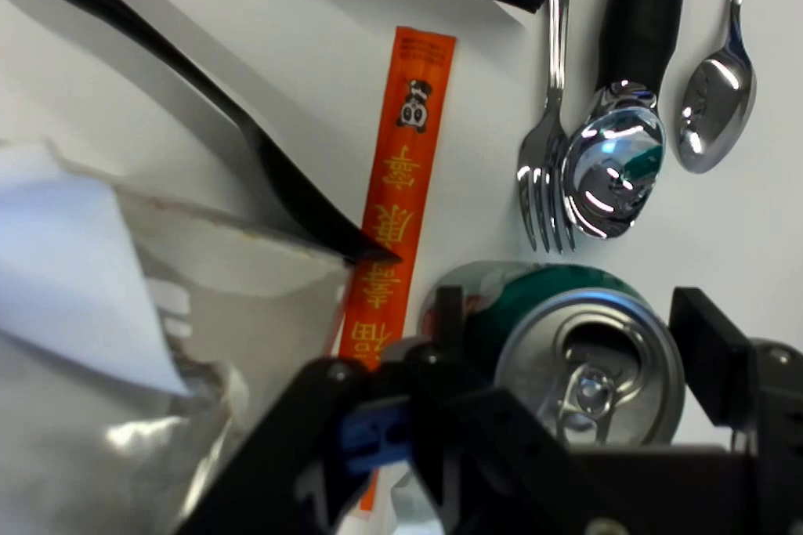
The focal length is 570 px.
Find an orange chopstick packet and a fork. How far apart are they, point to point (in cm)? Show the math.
Orange chopstick packet: at (401, 175), depth ≈ 27.4 cm
Fork: at (547, 159), depth ≈ 27.6 cm
Difference across the image ≈ 7.0 cm
Depth difference = 27.6 − 27.4 = 0.2 cm
Total distance = √(difference across the image² + depth difference²) = √(7.0² + 0.2²) = 7.0 cm
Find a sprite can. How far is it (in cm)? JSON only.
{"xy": [594, 370], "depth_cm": 15.6}
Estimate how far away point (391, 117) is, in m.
0.273
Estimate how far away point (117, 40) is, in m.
0.251
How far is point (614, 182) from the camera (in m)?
0.266
